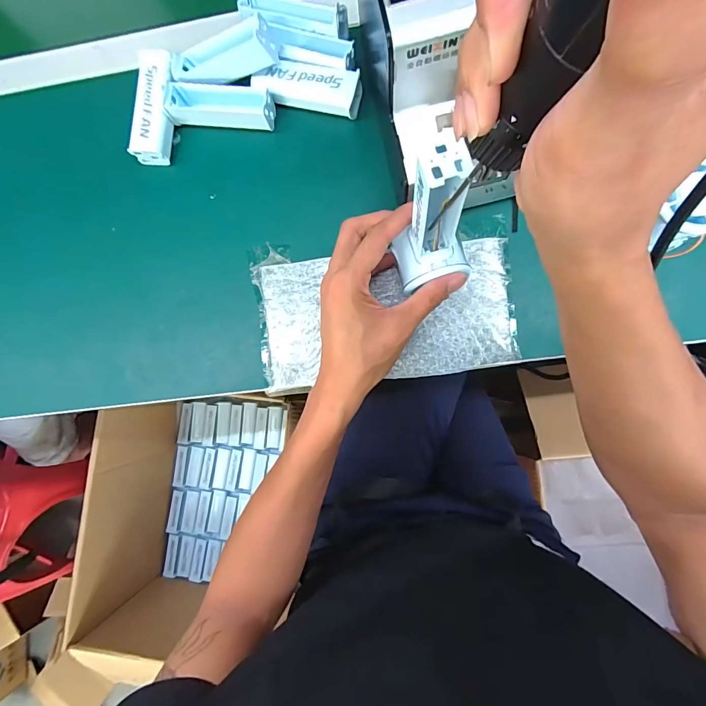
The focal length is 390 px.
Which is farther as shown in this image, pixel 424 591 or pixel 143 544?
pixel 143 544

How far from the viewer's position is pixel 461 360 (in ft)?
1.155

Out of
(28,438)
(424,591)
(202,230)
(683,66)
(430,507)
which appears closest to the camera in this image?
(683,66)

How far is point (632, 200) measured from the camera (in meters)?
0.117

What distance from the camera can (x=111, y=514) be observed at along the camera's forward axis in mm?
771

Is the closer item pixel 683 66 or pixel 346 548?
pixel 683 66

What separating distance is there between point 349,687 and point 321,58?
0.487 meters

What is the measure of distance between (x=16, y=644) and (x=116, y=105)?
1.396m

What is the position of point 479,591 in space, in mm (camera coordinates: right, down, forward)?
(98, 185, 303)

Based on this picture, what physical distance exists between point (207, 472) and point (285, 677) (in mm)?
800

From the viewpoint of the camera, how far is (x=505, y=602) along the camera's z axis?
288 mm

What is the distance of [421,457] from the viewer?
0.479 m

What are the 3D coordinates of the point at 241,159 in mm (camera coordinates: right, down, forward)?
(-111, -192, 388)

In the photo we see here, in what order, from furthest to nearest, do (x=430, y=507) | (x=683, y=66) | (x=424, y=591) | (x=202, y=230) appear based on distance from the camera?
1. (x=430, y=507)
2. (x=202, y=230)
3. (x=424, y=591)
4. (x=683, y=66)

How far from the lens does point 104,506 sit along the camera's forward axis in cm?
74.7

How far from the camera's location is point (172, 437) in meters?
0.964

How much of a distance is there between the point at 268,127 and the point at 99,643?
0.945 metres

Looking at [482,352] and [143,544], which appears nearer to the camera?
[482,352]

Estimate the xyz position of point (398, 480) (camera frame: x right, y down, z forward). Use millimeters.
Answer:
(55, 156, 477)

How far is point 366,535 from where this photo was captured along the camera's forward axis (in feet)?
1.422

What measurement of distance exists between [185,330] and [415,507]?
0.327 m

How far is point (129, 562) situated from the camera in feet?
2.746

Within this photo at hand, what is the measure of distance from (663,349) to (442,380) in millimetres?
288
